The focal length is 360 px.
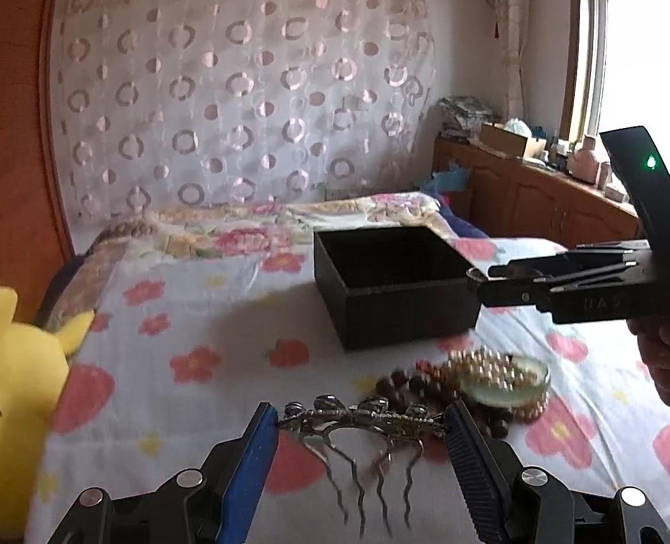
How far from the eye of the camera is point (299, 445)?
8.01 inches

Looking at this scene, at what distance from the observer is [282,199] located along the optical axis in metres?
2.180

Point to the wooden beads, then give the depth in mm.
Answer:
[410,383], 243 mm

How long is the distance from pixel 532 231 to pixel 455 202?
1.713 ft

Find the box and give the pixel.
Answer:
[392, 285]

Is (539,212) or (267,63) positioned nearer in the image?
(539,212)

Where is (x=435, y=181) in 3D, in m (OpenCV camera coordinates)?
(0.559, -0.524, 1.914)

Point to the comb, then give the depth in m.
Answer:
[363, 420], 0.117 m

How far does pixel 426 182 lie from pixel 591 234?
99.4cm

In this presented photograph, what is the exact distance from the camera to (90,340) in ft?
0.949

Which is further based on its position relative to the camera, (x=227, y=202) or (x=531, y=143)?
(x=227, y=202)

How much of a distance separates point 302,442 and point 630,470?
0.244m

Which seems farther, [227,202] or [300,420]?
[227,202]

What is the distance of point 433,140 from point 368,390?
2.325 m

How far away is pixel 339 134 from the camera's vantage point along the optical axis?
208.3 cm

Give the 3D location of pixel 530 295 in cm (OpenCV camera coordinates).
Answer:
(11.6, 1.1, 18.8)

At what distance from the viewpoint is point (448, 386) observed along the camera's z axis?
235 millimetres

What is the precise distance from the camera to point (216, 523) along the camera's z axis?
0.057 metres

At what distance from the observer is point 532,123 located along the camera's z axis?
1.872 metres

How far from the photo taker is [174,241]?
110.5cm
